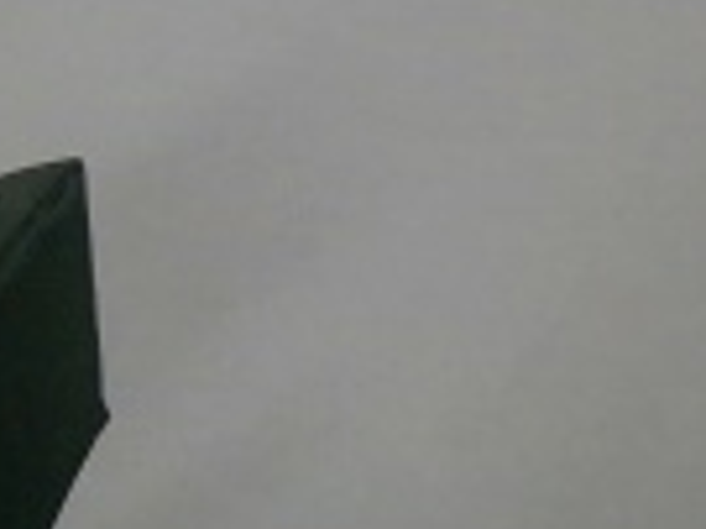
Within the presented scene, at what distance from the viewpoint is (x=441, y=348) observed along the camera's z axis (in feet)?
0.67

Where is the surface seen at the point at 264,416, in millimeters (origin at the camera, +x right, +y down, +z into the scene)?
(-14, 25, 187)

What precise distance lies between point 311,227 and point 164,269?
0.03 m

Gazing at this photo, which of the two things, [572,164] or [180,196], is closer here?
[180,196]

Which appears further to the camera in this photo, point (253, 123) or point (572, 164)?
point (572, 164)

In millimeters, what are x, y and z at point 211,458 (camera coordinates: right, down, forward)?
(-22, 30, 182)

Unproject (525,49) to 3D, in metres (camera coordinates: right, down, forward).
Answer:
(0.036, -0.045, 0.237)

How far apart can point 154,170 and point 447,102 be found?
0.06 metres

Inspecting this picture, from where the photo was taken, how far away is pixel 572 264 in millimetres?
219

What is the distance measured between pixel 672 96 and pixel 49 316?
0.616 ft

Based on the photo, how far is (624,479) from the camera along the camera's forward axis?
0.20 meters

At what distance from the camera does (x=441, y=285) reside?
20.8 centimetres

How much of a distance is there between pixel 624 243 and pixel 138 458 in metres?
0.10

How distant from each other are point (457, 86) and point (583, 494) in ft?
0.27

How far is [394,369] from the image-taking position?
0.649ft

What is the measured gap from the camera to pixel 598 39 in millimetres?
246

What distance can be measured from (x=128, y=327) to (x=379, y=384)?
0.142ft

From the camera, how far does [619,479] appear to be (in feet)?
0.67

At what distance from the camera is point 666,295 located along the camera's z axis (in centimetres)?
22.4

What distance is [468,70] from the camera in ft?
0.75
